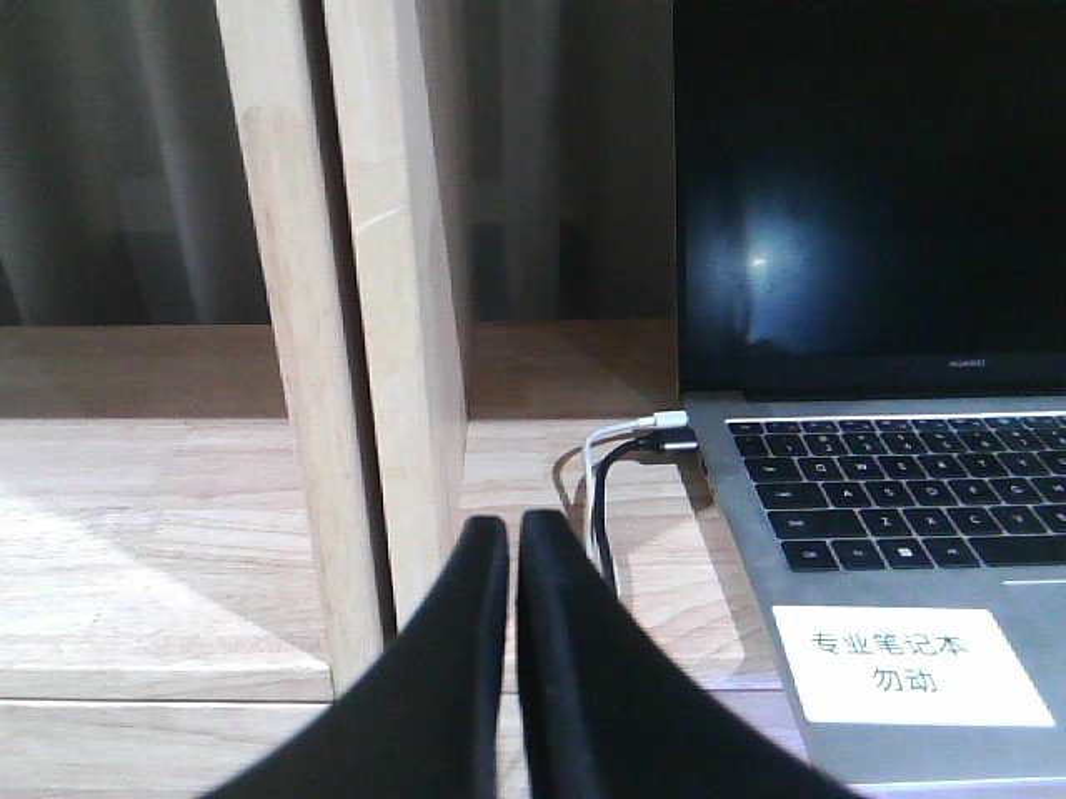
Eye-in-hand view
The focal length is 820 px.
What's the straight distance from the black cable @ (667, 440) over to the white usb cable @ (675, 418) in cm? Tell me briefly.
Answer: About 2.0 cm.
